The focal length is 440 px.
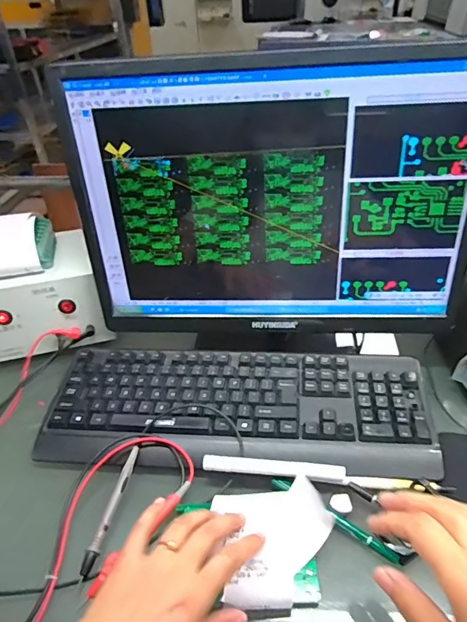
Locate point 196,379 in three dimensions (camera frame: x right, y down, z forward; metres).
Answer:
(-0.043, 0.083, 0.519)

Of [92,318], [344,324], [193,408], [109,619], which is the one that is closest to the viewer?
[109,619]

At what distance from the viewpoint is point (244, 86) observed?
0.433 metres

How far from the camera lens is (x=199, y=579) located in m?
0.296

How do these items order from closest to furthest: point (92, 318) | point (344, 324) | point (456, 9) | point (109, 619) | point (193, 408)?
1. point (109, 619)
2. point (193, 408)
3. point (344, 324)
4. point (92, 318)
5. point (456, 9)

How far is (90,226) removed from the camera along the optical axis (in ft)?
1.694

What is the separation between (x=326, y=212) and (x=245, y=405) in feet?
0.756

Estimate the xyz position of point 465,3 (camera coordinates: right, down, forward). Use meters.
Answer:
(1.002, -1.320, 1.959)

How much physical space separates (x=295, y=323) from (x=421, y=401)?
173 mm

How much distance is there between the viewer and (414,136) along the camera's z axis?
0.434 meters

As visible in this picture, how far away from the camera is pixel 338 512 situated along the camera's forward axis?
397 mm

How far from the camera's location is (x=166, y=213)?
49.9cm

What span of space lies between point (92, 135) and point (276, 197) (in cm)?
20.1

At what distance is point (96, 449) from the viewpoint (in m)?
0.461

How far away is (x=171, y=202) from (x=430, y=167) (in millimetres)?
272

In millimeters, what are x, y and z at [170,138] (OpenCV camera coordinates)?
(-119, -327, 869)

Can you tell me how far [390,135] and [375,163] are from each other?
0.029 meters

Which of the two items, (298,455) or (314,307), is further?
(314,307)

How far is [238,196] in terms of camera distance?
0.481 meters

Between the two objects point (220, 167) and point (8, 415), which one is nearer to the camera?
point (220, 167)

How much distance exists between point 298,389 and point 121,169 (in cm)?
31.0

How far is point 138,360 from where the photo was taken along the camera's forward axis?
0.553m

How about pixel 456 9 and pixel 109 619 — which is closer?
pixel 109 619
